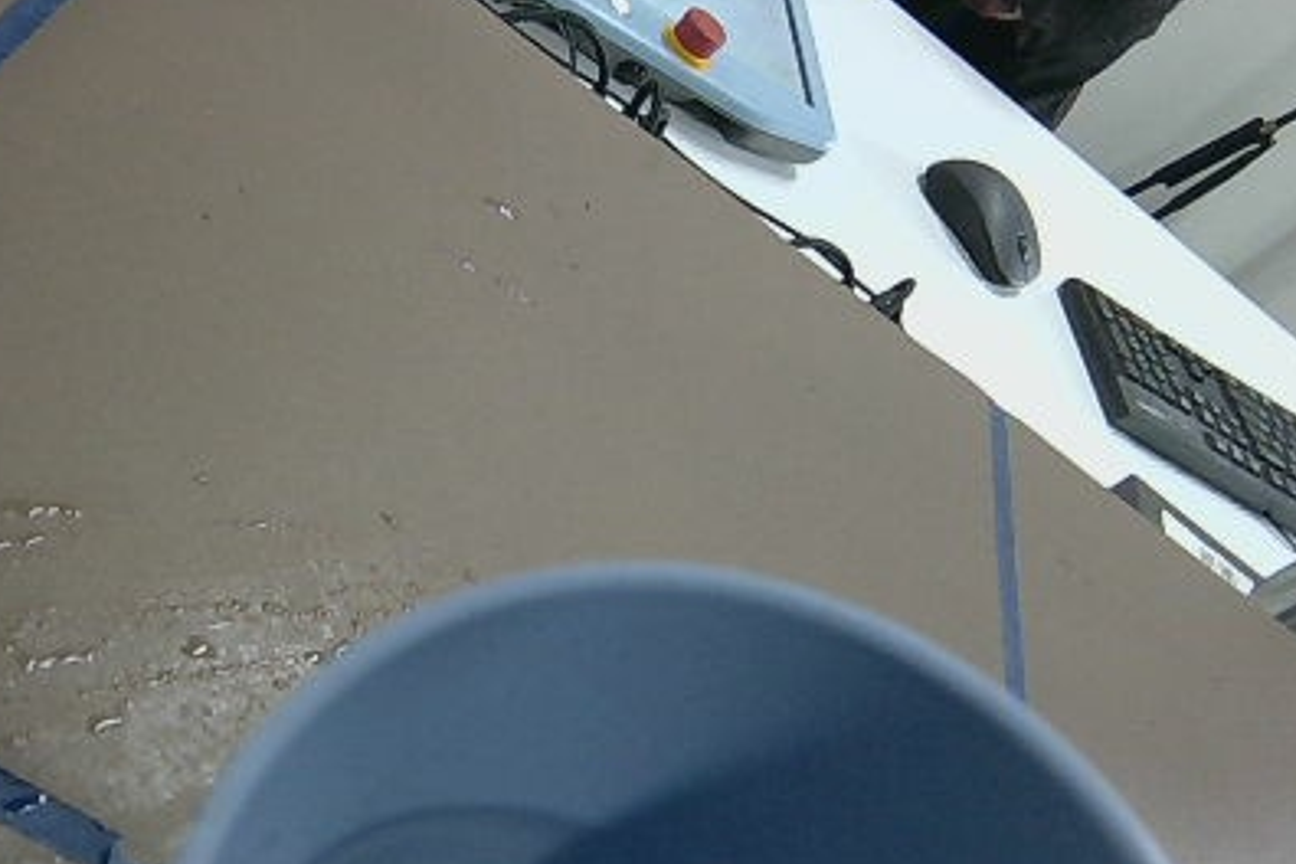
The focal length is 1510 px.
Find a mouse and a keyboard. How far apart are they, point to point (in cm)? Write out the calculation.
Mouse: pixel (973, 198), depth ≈ 102.5 cm
Keyboard: pixel (1170, 400), depth ≈ 103.3 cm
Difference across the image ≈ 19.4 cm
Depth difference = 103.3 − 102.5 = 0.8 cm
Total distance = √(difference across the image² + depth difference²) = √(19.4² + 0.8²) = 19.4 cm
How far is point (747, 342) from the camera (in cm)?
56.6
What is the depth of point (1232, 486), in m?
1.04
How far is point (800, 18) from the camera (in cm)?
100.3
